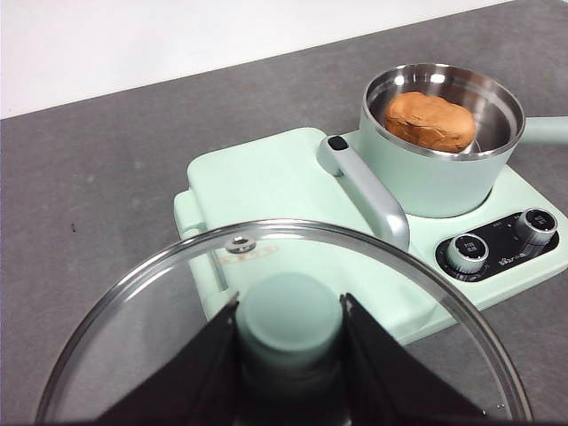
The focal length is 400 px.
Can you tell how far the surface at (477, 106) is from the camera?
17.7in from the camera.
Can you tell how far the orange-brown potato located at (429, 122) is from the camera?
15.9in from the camera.
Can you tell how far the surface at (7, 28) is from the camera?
21.8in from the camera.
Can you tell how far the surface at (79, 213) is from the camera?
20.0in from the camera.
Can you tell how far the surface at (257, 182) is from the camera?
16.3in from the camera.
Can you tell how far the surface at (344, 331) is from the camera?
3.9in from the camera.
